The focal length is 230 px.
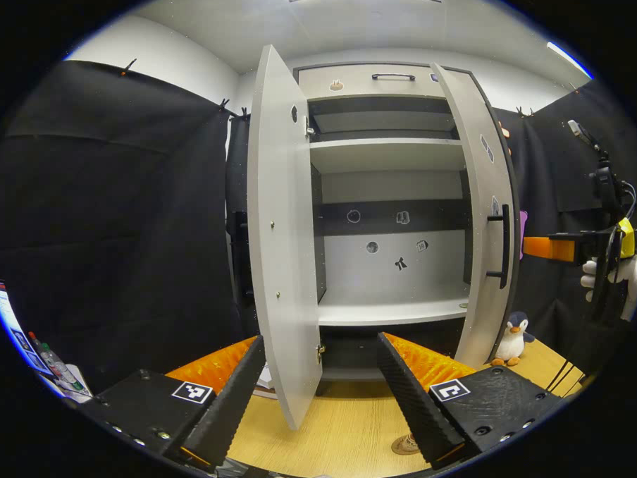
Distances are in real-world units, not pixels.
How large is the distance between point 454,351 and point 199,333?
3.429 ft

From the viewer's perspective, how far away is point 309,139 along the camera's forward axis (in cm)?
47.2

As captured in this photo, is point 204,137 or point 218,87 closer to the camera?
point 204,137

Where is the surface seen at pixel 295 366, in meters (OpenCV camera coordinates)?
(-0.036, 0.225, 0.298)

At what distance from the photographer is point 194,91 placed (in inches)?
41.85

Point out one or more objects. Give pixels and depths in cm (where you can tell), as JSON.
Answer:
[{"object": "cabinet", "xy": [387, 161], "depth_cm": 58.2}, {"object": "wooden table", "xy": [349, 426]}, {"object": "penguin toy", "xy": [512, 339]}, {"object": "coaster", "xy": [405, 445]}]

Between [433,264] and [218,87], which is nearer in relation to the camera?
[433,264]

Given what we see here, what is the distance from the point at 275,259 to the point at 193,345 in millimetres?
944

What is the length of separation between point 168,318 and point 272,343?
0.791 metres

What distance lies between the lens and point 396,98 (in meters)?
0.438

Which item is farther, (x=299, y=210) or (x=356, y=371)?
(x=356, y=371)

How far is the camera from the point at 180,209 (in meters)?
0.818

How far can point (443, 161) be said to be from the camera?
1.810 feet

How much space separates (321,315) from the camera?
498 mm

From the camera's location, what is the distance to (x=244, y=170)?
1086 millimetres

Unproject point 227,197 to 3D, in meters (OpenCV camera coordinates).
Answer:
(-0.475, -0.245, 1.096)

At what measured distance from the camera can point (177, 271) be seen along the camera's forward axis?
0.807 m

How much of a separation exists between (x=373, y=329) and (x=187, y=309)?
782mm
